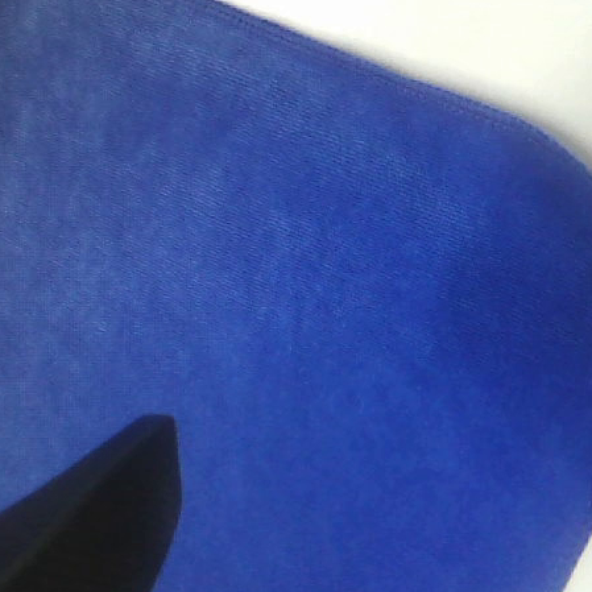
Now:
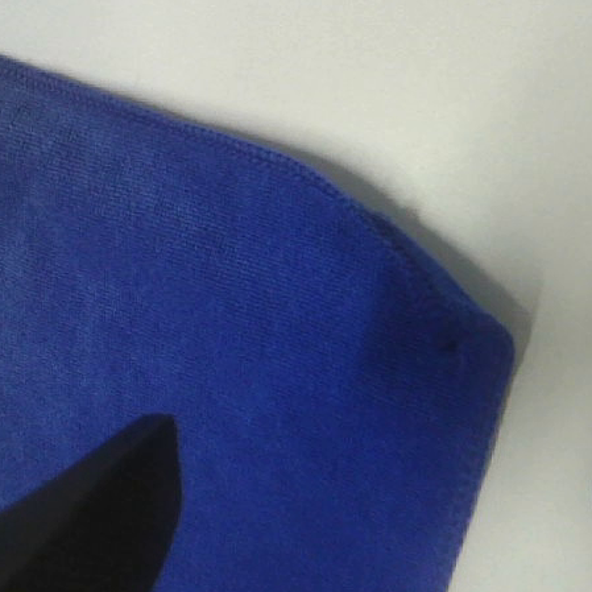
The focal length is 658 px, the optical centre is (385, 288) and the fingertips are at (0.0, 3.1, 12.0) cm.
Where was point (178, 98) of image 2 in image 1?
[397, 55]
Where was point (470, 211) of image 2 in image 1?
out of view
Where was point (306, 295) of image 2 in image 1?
[503, 243]
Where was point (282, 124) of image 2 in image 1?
[506, 90]
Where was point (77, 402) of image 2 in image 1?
[253, 327]
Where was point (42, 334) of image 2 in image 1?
[226, 262]
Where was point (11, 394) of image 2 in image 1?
[181, 315]
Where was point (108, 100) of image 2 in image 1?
[332, 51]
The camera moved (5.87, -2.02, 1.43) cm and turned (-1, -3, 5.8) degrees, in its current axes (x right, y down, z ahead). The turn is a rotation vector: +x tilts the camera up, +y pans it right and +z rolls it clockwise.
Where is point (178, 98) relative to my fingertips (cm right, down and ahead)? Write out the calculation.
Same point in image 1: (397, 55)
Lens distortion: small
With the camera's turn undone = (397, 55) rotated by (1, 3, -5.8) degrees = (407, 40)
Parallax in x = 407 - 178 = 229 px
Pixels from centre = 407 - 385 = 22 px
Depth = (focal length * move right - pixels from centre * move ahead) / parallax = (658 * 5.87 - 22 * 1.43) / 229 = (3862.46 - 31.46) / 229 = 3831 / 229 = 16.7 cm
Right of the camera = (x - centre x) * depth / focal length = (178 - 385) * 16.7 / 658 = -5.3 cm
Down from the camera = (y - centre y) * depth / focal length = (98 - 288) * 16.7 / 658 = -4.8 cm
Offset = (right, down, depth) - fingertips = (-5.3, -4.8, 16.7) - (0.0, 3.1, 12.0) = (-5.3, -7.9, 4.7) cm
Between the fingers? no
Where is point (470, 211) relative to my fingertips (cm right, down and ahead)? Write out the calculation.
Same point in image 1: out of view, so can't triangulate
Depth by eye: about 14.9 cm
Right of the camera = (x - centre x) * depth / focal length = (470 - 385) * 14.9 / 658 = 1.9 cm
Down from the camera = (y - centre y) * depth / focal length = (211 - 288) * 14.9 / 658 = -1.7 cm
Offset = (right, down, depth) - fingertips = (1.9, -1.7, 14.9) - (0.0, 3.1, 12.0) = (1.9, -4.8, 2.9) cm
Between the fingers? no
